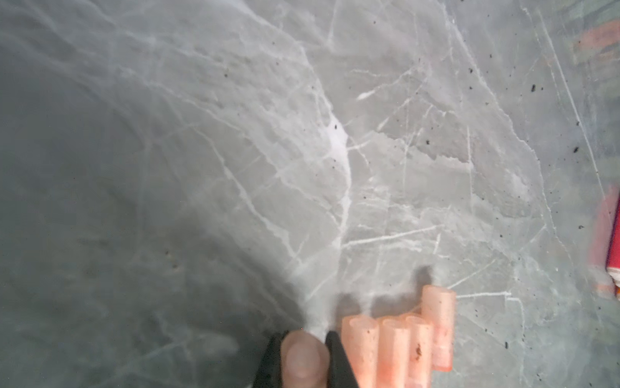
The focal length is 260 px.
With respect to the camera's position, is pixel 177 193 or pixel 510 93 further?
pixel 510 93

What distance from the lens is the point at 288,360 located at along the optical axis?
7.9 centimetres

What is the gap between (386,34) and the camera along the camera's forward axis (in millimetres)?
126

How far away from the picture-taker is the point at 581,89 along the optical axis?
252 mm

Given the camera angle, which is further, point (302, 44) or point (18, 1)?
point (302, 44)

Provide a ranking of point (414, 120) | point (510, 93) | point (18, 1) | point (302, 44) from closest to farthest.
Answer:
1. point (18, 1)
2. point (302, 44)
3. point (414, 120)
4. point (510, 93)

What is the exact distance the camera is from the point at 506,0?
18.4 cm

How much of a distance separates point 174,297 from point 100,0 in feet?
0.272

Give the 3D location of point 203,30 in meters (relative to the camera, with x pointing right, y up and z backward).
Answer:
(-0.035, 0.050, -0.086)

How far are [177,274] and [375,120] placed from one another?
0.100m

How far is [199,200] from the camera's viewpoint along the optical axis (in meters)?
0.084

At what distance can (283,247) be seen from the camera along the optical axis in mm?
98

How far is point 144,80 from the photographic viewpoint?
0.078 m

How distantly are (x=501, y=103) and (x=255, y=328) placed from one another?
0.203 m

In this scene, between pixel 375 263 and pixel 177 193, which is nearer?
pixel 177 193

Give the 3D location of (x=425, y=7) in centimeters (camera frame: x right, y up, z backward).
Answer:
(6.2, 9.4, -14.1)

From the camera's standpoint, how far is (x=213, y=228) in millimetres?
86

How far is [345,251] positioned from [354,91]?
66 mm

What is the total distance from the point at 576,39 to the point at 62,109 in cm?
38.1

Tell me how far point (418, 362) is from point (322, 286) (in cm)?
5.8

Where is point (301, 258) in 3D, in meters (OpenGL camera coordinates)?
(-0.003, -0.024, -0.102)

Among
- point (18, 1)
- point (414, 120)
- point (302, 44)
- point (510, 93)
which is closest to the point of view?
point (18, 1)

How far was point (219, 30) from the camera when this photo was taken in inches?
3.48
